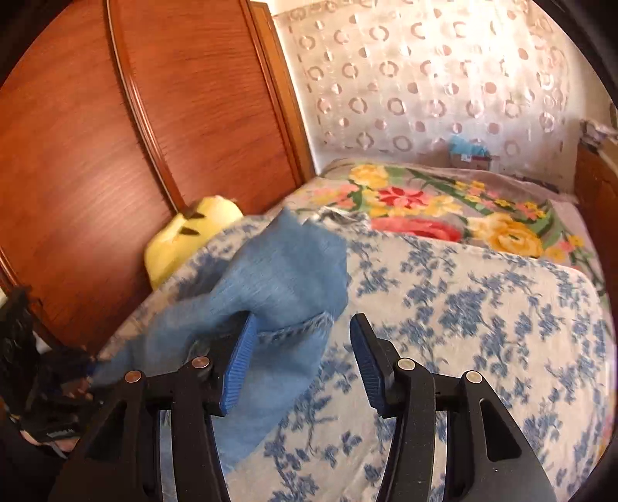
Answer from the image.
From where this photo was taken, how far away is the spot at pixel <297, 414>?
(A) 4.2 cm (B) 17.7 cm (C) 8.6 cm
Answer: B
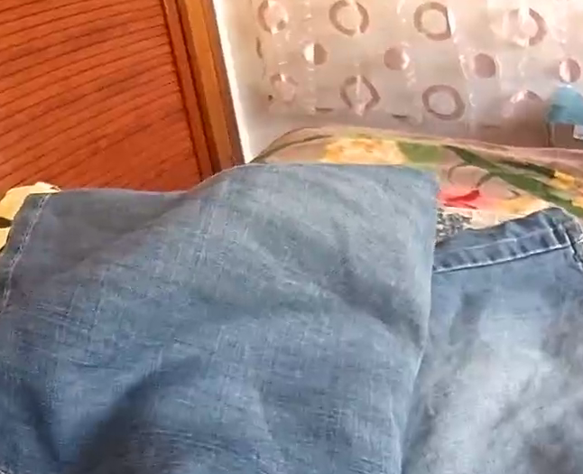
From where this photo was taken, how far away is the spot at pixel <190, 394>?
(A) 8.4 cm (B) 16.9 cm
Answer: B
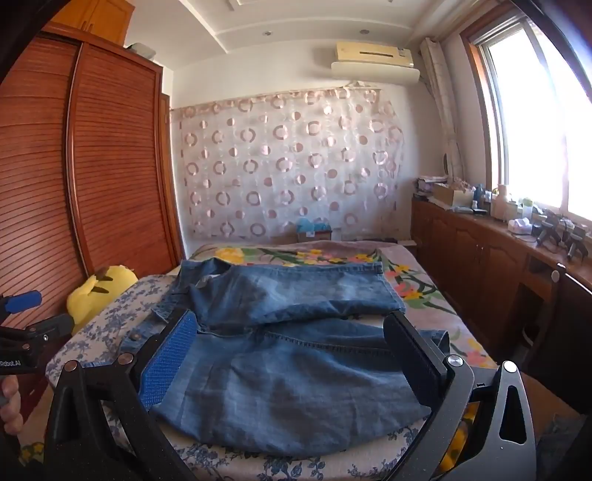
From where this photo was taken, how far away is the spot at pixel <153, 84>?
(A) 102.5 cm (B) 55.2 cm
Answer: A
